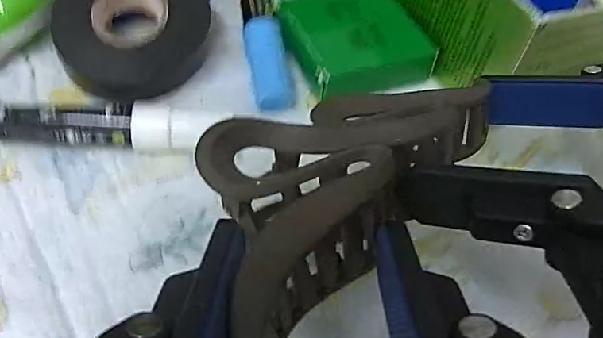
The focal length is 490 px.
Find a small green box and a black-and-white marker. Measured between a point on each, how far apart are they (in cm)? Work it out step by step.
Small green box: pixel (356, 45), depth ≈ 21.8 cm
Black-and-white marker: pixel (70, 120), depth ≈ 17.6 cm
Gap in the image plane ≈ 12.0 cm
Depth gap = 21.8 - 17.6 = 4.2 cm
Total distance = √(gap in the image plane² + depth gap²) = √(12.0² + 4.2²) = 12.7 cm
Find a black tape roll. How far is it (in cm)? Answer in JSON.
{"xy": [133, 29], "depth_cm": 21.7}
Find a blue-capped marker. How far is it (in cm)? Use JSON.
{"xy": [264, 37], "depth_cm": 21.4}
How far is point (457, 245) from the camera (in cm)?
17.6
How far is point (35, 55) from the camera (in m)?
0.211
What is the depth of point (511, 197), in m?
0.106
